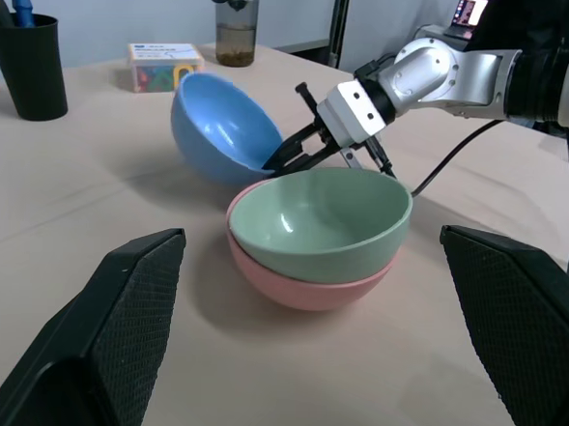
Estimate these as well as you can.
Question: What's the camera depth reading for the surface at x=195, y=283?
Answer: Estimated at 30.3 centimetres.

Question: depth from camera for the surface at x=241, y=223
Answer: 29.9 centimetres or so.

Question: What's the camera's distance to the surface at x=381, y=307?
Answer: That's 30.1 centimetres.

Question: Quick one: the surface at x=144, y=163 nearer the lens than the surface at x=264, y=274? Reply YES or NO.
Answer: NO.

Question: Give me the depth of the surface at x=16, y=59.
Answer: The surface at x=16, y=59 sits about 46.4 centimetres away.

